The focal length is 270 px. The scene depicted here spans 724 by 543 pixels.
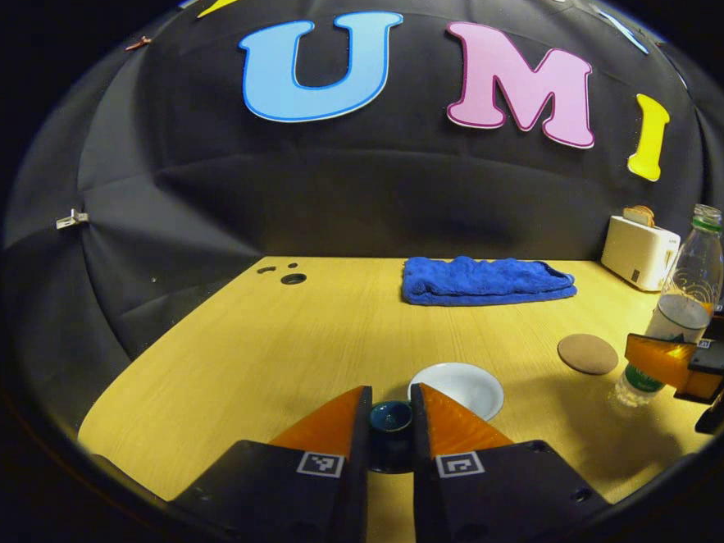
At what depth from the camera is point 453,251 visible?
55.2 cm

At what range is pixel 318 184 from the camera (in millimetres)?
492

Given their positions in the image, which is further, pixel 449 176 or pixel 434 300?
pixel 449 176

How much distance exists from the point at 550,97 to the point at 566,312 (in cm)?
48.7

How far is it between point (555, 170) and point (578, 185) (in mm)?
82

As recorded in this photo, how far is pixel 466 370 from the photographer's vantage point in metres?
0.202

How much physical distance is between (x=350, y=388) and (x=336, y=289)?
0.834 feet

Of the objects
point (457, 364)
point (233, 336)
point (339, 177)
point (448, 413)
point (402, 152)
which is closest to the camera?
point (448, 413)

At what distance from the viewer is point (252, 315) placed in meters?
0.392

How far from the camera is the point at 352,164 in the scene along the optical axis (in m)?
0.461

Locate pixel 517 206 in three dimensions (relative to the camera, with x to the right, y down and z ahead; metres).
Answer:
(0.324, -0.157, 0.465)

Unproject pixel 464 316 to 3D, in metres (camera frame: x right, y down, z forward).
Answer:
(0.153, 0.077, 0.367)

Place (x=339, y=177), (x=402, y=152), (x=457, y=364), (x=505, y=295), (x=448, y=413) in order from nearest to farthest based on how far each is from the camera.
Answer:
1. (x=448, y=413)
2. (x=457, y=364)
3. (x=505, y=295)
4. (x=402, y=152)
5. (x=339, y=177)

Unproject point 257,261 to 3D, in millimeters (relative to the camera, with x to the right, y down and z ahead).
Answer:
(-270, -29, 636)

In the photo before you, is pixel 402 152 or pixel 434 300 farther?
pixel 402 152

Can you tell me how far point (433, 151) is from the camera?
1.401 ft

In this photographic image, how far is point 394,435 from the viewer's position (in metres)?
0.091

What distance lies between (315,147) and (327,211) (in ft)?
0.502

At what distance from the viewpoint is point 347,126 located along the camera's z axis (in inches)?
16.36

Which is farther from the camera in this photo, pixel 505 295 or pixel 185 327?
pixel 505 295

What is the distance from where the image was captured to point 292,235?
57.5cm

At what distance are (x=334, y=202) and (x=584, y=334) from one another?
0.521m

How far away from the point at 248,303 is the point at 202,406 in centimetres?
24.9
